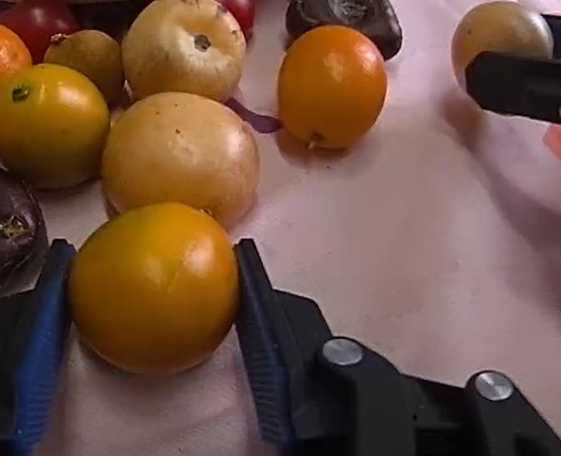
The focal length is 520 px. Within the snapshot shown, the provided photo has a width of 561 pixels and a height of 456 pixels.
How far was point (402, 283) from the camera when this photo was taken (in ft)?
0.468

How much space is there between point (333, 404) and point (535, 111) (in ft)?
0.352

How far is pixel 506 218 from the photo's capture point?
15.7 centimetres

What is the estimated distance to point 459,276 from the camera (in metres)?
0.145

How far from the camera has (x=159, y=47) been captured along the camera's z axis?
144 millimetres

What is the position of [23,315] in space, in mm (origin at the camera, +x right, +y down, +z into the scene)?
(-45, 18, 85)

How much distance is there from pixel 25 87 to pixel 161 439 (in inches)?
3.82

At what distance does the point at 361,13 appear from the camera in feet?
0.597

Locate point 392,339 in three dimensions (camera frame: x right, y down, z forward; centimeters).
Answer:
(3.0, 3.0, 13.3)

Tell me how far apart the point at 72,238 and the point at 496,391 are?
0.116m

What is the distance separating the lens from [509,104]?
14.7 centimetres

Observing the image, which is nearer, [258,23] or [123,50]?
[123,50]

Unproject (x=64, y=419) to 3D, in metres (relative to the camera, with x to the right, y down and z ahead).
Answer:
(-0.048, 0.048, 0.110)

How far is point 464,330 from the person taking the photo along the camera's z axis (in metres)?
0.135

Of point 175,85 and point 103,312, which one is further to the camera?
point 175,85

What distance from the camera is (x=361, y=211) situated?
0.509ft

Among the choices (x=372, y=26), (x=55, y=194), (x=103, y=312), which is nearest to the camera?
(x=103, y=312)

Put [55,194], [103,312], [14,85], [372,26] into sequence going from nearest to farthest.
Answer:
[103,312] < [14,85] < [55,194] < [372,26]

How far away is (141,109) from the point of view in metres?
0.132

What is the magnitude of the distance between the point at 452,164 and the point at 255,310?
0.326 ft

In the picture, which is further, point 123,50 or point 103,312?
point 123,50

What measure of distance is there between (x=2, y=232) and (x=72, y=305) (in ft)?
0.107

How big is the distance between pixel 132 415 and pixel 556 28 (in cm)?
18.6
